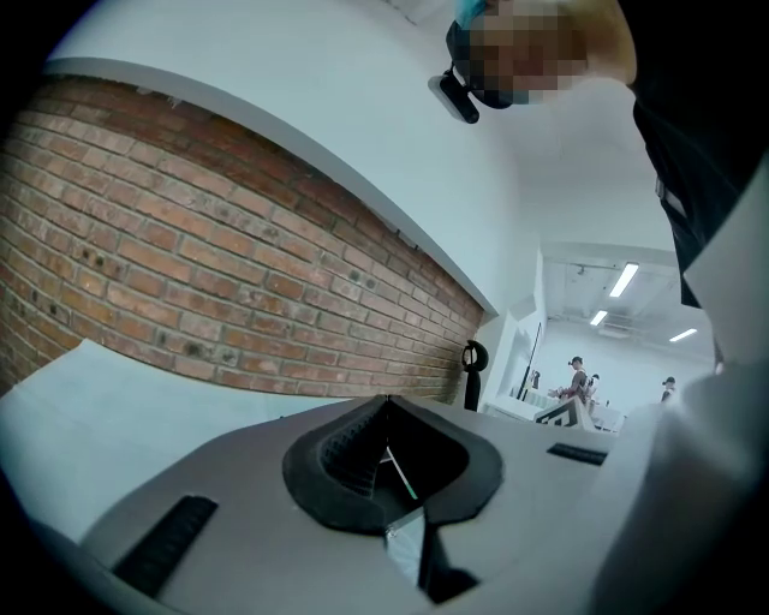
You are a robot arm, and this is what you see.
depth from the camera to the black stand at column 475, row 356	1.000 m
